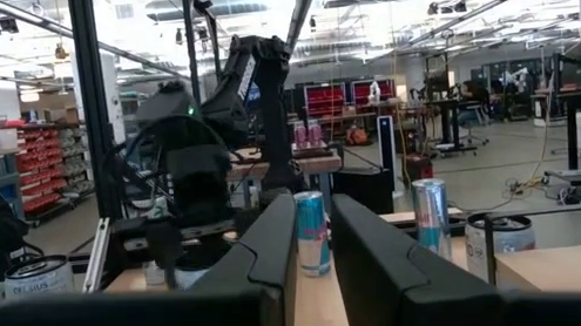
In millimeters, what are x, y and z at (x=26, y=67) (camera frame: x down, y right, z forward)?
(-1202, -3323, 4601)

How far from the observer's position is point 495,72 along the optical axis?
531.0 centimetres

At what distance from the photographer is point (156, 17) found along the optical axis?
15.599ft

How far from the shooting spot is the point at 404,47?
16.994ft

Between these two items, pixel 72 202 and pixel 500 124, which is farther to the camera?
pixel 500 124

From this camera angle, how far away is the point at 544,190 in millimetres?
3735

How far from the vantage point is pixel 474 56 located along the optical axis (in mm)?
5302

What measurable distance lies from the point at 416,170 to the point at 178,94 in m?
3.962

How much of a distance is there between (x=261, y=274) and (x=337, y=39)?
17.548 ft

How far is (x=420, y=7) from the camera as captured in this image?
5.057 m

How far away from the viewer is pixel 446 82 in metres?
5.205

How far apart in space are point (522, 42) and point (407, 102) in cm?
181.0

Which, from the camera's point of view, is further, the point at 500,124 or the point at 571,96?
the point at 500,124

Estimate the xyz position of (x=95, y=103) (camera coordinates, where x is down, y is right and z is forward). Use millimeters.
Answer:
(-116, -381, 727)

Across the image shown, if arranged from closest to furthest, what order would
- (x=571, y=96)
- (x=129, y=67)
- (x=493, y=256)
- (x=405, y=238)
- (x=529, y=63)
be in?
(x=405, y=238) → (x=493, y=256) → (x=571, y=96) → (x=129, y=67) → (x=529, y=63)

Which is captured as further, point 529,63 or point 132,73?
point 529,63

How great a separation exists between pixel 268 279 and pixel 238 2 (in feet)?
17.105

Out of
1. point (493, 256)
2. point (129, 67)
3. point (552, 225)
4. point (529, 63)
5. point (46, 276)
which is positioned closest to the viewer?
point (493, 256)

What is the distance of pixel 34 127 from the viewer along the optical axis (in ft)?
14.387

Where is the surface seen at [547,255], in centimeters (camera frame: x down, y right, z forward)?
(7.1, 19.8, 30.5)

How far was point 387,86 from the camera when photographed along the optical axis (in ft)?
16.975

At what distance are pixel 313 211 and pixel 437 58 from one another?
5203 mm

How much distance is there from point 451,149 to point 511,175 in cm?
94.3
